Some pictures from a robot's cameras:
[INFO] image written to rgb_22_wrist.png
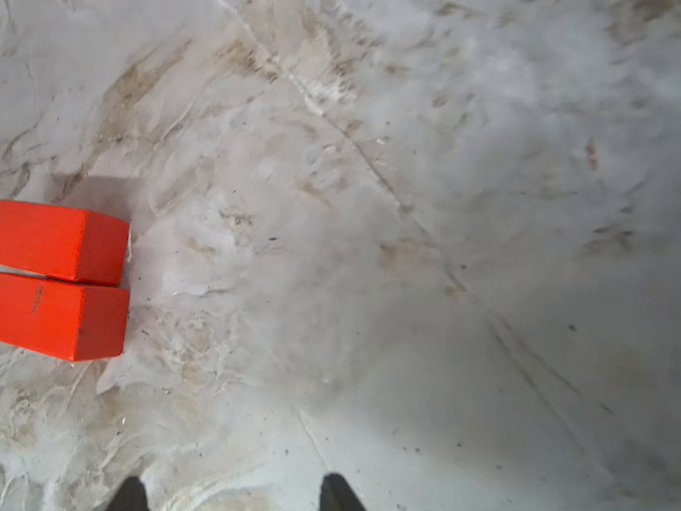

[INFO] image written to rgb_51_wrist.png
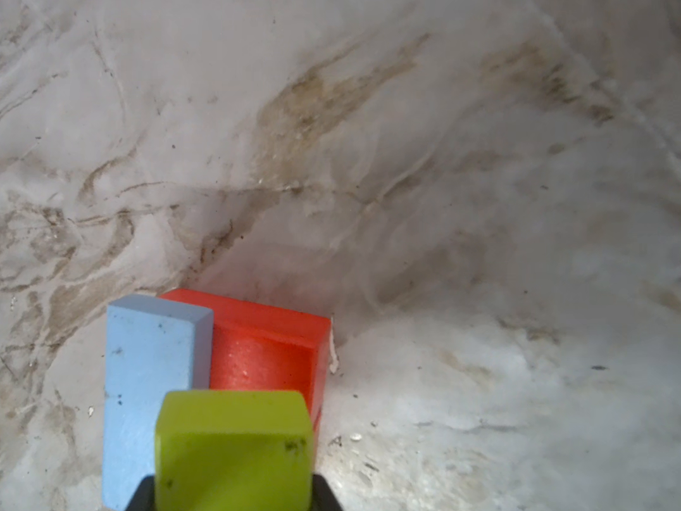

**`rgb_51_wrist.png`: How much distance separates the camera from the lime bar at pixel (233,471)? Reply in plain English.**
I'd say 7.6cm.

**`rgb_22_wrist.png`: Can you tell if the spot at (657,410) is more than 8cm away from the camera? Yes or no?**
yes

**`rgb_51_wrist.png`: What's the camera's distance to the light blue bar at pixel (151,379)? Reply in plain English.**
It's 11.0cm away.

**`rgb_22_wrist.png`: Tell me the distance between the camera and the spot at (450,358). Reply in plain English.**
Approximately 15.2cm.

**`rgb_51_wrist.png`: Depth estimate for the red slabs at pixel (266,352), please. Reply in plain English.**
I'd estimate 12.2cm.

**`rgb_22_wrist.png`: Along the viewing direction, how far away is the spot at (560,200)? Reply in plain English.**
It's about 15.2cm away.

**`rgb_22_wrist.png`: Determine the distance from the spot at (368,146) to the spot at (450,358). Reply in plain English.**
7.5cm

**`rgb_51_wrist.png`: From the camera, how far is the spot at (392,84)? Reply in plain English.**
The depth is 13.8cm.

